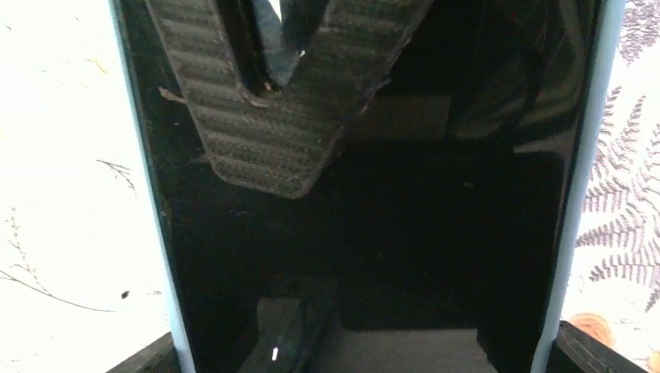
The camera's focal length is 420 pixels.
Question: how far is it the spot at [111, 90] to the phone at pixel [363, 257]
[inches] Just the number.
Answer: 5.0

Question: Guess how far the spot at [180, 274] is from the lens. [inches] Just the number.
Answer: 3.0

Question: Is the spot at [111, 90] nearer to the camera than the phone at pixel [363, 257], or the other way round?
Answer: phone at pixel [363, 257]

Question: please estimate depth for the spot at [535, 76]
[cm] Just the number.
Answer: 6.4

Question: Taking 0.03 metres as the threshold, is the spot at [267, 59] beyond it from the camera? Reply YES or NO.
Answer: YES

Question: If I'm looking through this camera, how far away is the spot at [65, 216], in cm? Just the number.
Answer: 15.2

